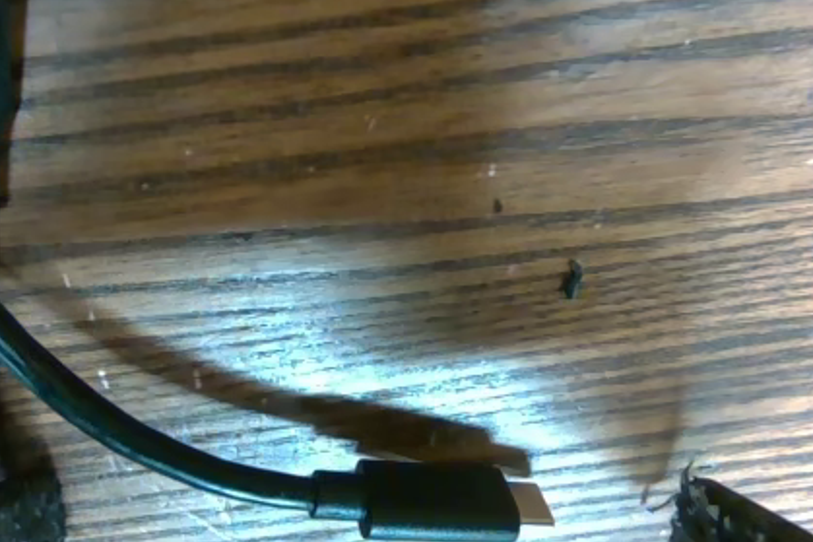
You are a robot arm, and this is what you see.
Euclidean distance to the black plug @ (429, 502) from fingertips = 0.011 metres.
